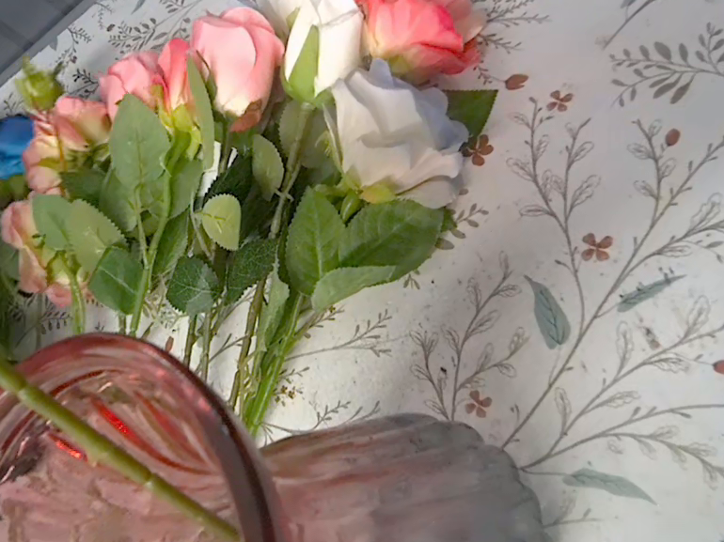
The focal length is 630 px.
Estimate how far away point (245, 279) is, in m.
0.348
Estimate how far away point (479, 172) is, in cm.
33.2
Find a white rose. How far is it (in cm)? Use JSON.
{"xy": [400, 139], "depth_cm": 29.8}
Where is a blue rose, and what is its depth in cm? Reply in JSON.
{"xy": [11, 139], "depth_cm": 47.2}
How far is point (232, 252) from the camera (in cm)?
36.0
